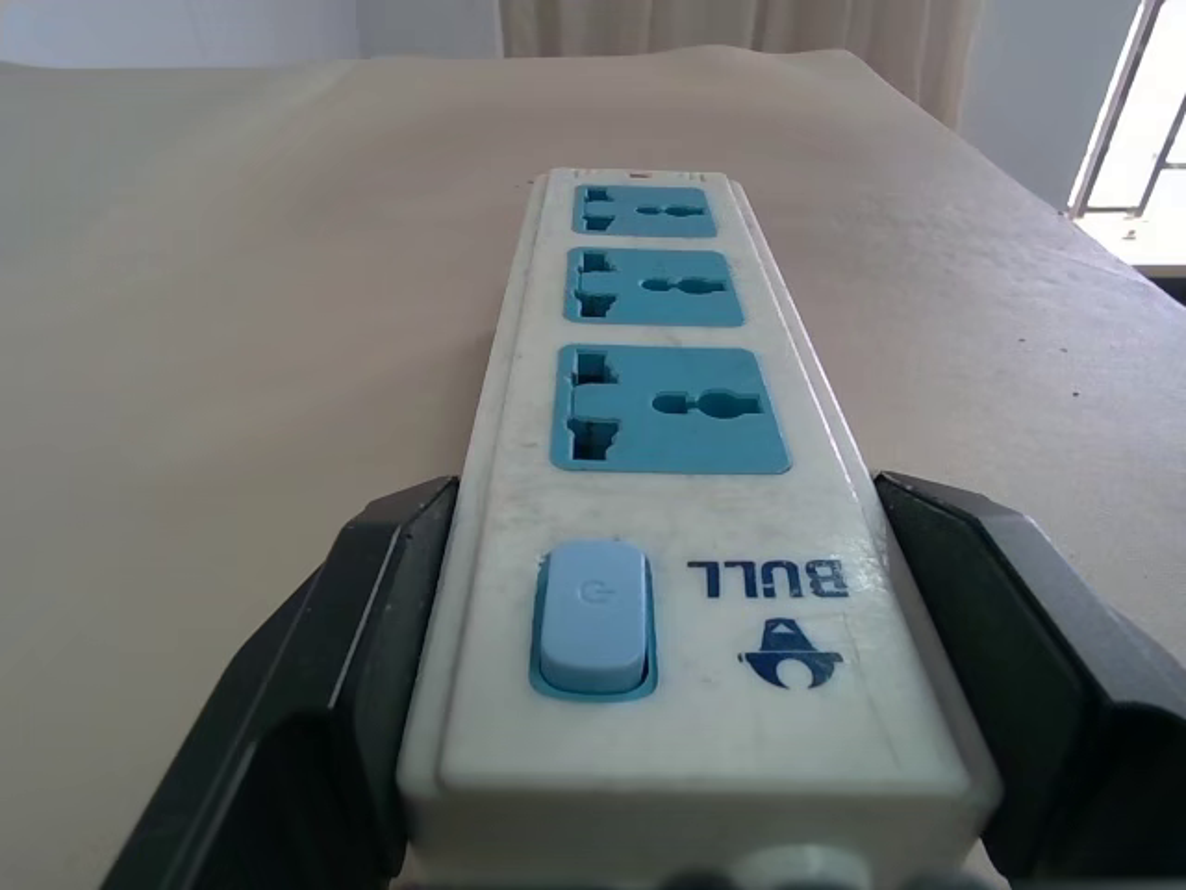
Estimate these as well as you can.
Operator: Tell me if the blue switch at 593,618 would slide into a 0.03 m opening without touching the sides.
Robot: Yes
